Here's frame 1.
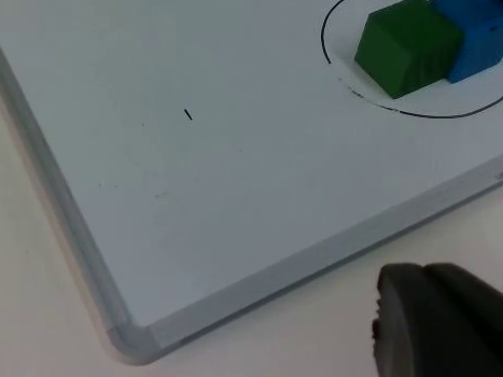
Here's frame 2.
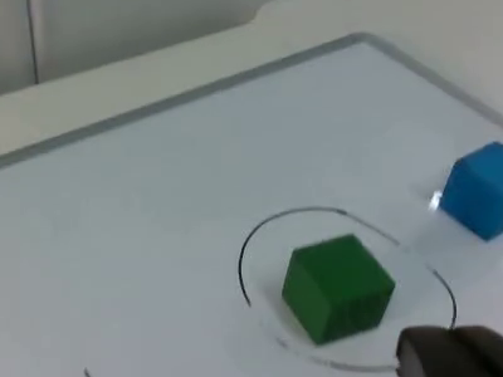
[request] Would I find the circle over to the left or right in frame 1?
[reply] Right.
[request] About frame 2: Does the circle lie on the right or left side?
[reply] Right.
